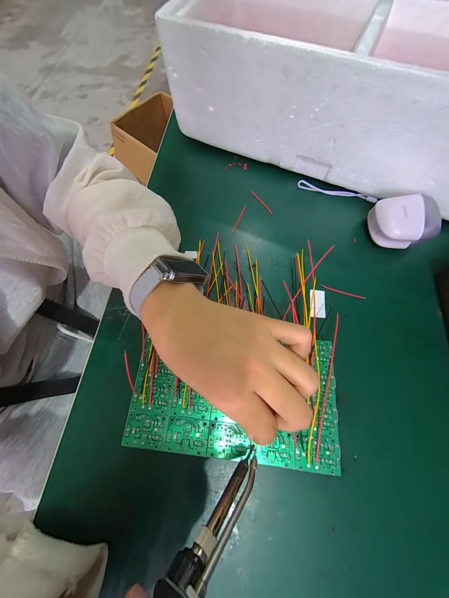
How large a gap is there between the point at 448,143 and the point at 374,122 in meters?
0.06

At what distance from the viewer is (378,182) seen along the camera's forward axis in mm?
219

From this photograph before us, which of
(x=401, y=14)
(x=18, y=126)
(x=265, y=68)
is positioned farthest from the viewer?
(x=401, y=14)

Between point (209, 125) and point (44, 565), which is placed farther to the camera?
point (209, 125)

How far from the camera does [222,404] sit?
0.11 meters

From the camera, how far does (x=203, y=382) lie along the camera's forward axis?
112 millimetres

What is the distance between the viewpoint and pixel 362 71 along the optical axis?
0.505ft

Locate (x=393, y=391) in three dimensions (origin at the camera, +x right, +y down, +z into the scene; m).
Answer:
(0.155, 0.085, 0.178)

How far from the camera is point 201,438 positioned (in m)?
0.16

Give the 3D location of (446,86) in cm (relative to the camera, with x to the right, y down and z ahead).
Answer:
(16.4, -15.8, 14.3)

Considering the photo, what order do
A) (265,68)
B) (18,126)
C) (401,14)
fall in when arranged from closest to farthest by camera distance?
(18,126) < (265,68) < (401,14)

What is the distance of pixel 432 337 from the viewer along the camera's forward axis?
0.19 metres

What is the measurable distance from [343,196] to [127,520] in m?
0.40

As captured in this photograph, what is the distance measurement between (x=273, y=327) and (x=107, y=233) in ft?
0.51

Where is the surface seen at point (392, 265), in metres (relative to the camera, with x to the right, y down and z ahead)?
(0.192, -0.038, 0.221)

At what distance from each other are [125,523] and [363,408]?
22.0cm

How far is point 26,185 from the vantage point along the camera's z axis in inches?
7.05

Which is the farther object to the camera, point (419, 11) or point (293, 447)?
point (419, 11)

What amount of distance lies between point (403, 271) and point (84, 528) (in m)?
0.38

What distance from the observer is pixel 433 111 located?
0.514 ft

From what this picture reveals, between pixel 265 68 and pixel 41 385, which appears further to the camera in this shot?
pixel 41 385

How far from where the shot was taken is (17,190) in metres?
0.18

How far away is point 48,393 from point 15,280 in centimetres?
16.9
